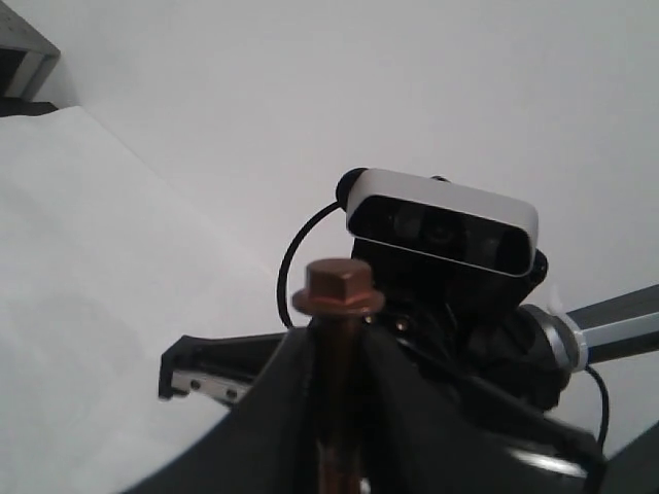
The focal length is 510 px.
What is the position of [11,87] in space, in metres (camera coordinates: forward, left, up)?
(0.683, 0.424, 0.183)

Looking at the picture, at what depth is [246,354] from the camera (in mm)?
196

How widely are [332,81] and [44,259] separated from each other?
0.397 m

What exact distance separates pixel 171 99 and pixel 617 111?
1.890ft

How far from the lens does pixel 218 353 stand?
0.196m

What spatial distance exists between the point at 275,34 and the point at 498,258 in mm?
567

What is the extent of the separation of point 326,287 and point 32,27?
778 millimetres

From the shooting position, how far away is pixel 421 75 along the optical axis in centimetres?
64.7

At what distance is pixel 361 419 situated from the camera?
0.108m

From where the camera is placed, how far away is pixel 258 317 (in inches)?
24.90

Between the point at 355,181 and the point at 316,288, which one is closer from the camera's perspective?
the point at 316,288

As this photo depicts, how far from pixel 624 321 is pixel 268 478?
29.8 centimetres

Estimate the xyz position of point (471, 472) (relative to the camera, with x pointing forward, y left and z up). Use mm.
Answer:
(63, -17, -31)

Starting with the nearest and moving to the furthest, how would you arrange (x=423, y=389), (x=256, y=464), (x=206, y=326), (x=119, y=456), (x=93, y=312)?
(x=256, y=464)
(x=423, y=389)
(x=119, y=456)
(x=93, y=312)
(x=206, y=326)

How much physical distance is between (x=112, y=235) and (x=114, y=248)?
0.077 ft

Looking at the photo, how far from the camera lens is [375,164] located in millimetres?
686

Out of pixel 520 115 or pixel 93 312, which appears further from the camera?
pixel 520 115

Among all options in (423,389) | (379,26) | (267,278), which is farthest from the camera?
(267,278)

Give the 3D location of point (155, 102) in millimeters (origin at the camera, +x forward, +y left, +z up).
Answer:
(708, 241, 170)

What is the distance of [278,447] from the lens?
0.070 metres

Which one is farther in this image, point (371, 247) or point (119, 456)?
point (119, 456)

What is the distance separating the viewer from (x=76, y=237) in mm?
505

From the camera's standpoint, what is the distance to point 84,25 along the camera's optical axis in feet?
2.274
